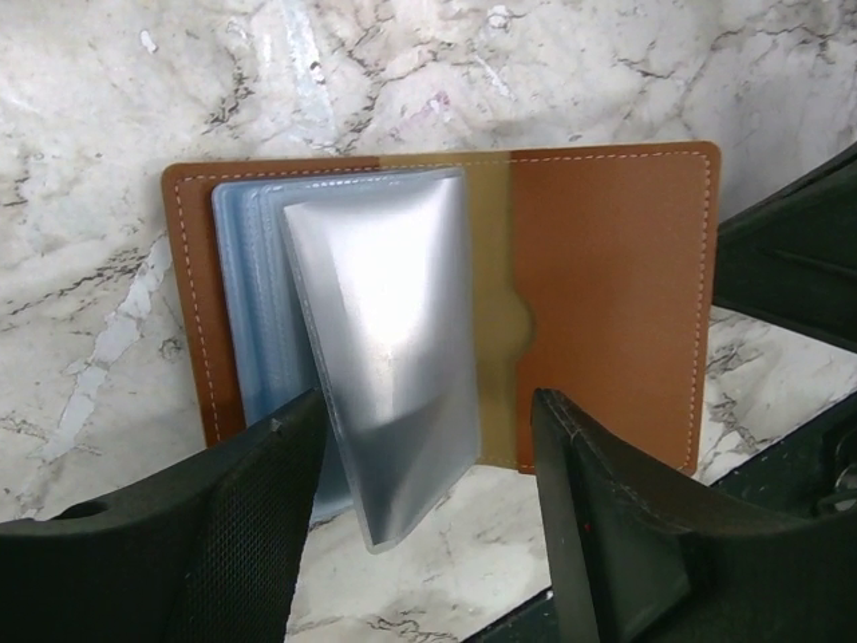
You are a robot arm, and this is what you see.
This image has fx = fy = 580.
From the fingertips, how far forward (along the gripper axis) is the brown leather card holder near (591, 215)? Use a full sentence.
The fingertips would draw even with the brown leather card holder near (591, 215) after a forward move of 47 millimeters.

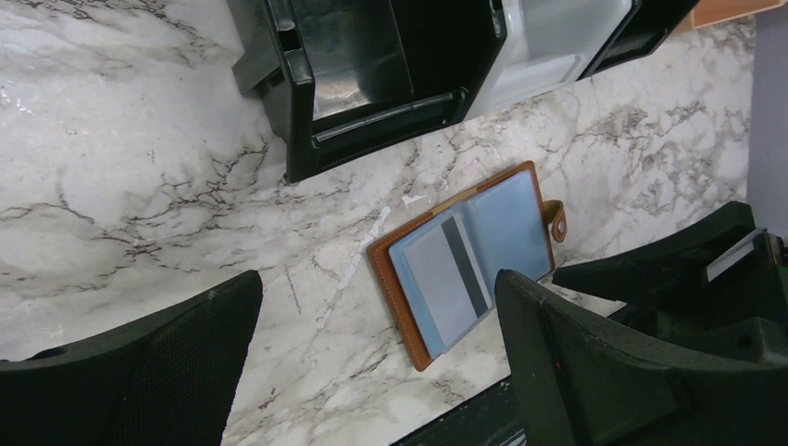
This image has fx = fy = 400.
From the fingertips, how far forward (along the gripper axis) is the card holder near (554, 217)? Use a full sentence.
The fingertips would draw even with the card holder near (554, 217) after a forward move of 135 millimeters.

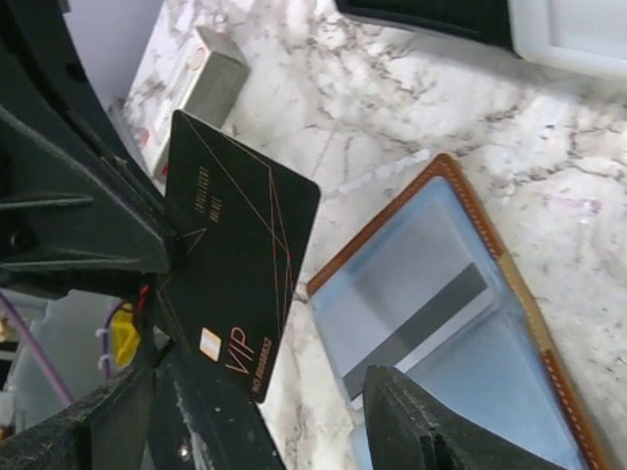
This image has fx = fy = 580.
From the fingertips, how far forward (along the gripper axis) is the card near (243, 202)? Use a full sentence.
The fingertips would draw even with the card near (243, 202) after a forward move of 46 millimeters.

